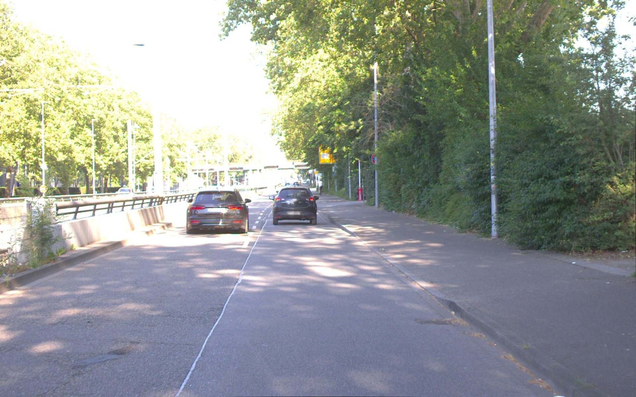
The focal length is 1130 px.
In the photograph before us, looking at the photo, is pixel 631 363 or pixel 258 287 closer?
pixel 631 363

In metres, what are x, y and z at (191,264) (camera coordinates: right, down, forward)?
(-2.39, 1.35, 21.94)

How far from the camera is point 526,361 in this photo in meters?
9.85

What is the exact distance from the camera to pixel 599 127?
2022cm

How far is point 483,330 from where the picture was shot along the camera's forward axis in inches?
481

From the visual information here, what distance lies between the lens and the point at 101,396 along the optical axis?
8245 mm

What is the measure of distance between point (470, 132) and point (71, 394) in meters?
25.7

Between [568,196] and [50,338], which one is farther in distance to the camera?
[568,196]

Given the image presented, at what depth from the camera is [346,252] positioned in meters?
26.3

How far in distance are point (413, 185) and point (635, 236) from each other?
28.3 metres

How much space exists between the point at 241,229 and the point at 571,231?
50.1 ft

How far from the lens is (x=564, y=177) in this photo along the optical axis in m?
20.4

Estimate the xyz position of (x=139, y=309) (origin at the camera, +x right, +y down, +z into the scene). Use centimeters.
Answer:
(-219, 142, 1406)

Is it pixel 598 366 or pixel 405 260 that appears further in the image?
pixel 405 260

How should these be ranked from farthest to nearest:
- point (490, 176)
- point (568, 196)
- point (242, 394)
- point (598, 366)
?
point (490, 176), point (568, 196), point (598, 366), point (242, 394)

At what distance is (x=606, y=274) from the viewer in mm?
17365

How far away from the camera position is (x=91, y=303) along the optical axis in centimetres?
1481

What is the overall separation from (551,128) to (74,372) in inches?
540

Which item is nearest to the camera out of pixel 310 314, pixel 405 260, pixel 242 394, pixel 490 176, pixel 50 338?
pixel 242 394

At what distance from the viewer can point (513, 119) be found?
26.6 meters

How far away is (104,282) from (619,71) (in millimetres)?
9080

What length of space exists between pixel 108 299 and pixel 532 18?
22.9 meters

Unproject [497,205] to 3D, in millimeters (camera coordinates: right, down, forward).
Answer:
(4397, 275, 27452)
